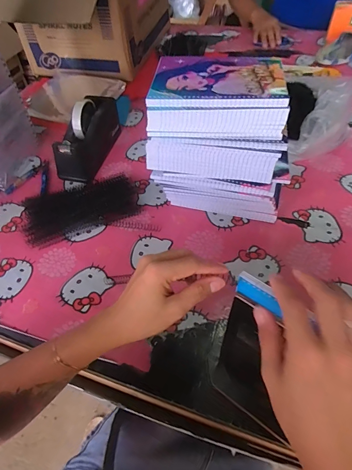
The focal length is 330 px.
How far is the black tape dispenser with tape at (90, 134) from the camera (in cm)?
72.8
